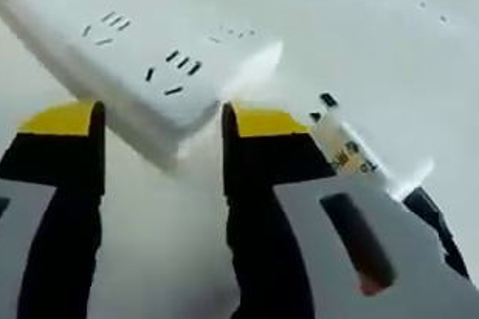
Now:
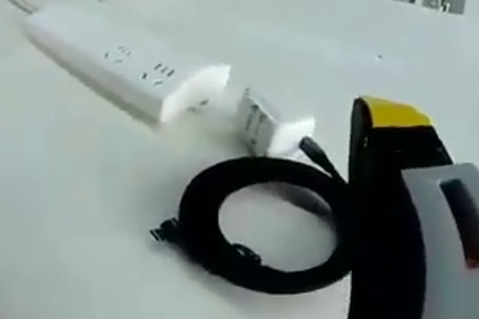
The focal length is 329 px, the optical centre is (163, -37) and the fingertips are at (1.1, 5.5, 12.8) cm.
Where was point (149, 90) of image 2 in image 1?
[159, 103]
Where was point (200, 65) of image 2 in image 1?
[242, 53]
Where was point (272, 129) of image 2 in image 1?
[384, 185]
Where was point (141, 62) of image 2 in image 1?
[146, 48]
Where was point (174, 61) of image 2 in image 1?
[197, 44]
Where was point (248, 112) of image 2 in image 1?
[341, 148]
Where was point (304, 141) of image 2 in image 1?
[415, 196]
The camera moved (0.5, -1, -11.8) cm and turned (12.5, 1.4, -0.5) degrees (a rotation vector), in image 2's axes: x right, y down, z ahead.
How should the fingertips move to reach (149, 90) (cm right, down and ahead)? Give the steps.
Match in image 1: (159, 103)
Lens distortion: small
Without the rotation = (159, 103) rotated by (-12.5, -1.4, 0.5) degrees = (148, 198)
Disparity in y = 198 - 90 = 108 px
Pixels from centre = 198 - (-37) = 235 px
Depth = (focal length * move down - pixels from centre * move ahead) / disparity = (329 * (-1) - 235 * (-11.8)) / 108 = (-329 - (-2773)) / 108 = 2444 / 108 = 22.6 cm
Right of the camera ~ -1.0 cm
Down from the camera ~ 9.3 cm
From the fingertips = (right, down, depth) - fingertips = (-1.0, 9.3, 22.6) - (1.1, 5.5, 12.8) = (-2.1, 3.8, 9.8) cm
Between the fingers? no
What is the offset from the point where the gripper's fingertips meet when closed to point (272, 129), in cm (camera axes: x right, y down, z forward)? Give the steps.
Match in image 1: (384, 185)
Lens distortion: too large to triangulate
Estimated depth ~ 17.2 cm
Right of the camera ~ 6.6 cm
Down from the camera ~ 10.0 cm
From the fingertips = (right, down, depth) - fingertips = (6.6, 10.0, 17.2) - (1.1, 5.5, 12.8) = (5.5, 4.5, 4.4) cm
Between the fingers? no
